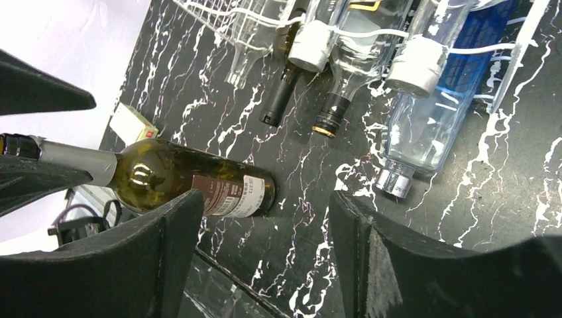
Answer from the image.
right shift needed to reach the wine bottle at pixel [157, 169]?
no
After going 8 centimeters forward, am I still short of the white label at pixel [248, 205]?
yes
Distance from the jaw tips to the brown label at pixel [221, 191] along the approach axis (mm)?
about 92 millimeters
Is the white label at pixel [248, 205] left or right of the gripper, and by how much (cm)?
left by 3.1 centimeters
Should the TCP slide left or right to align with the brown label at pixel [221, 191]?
left
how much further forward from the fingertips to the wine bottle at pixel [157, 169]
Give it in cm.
about 7.6 centimeters
